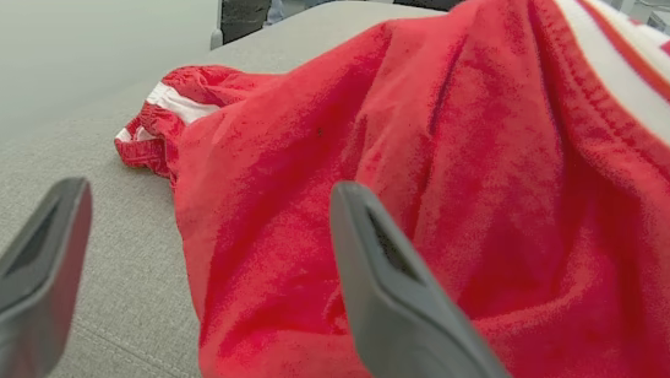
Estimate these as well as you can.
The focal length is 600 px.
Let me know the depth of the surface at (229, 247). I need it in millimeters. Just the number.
194

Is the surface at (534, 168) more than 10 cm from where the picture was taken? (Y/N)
Y

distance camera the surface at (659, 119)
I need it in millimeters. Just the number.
142

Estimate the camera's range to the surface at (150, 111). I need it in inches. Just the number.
18.1

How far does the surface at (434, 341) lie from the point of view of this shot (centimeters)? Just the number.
7.7

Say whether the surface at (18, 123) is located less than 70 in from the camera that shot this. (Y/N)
Y

